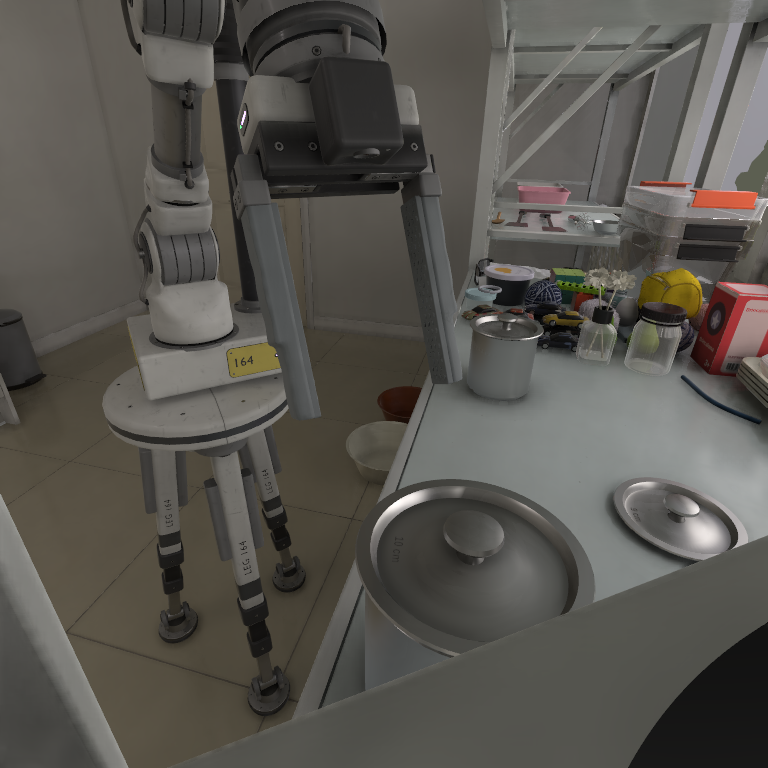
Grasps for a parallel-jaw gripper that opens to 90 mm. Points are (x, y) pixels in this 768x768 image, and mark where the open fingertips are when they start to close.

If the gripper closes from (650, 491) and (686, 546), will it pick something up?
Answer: Yes

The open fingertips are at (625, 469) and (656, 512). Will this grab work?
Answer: No

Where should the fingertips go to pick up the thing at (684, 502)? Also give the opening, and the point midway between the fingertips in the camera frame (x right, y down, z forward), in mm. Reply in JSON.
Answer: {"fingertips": [[645, 503], [709, 531]], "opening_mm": 46, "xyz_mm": [234, 107, 366]}

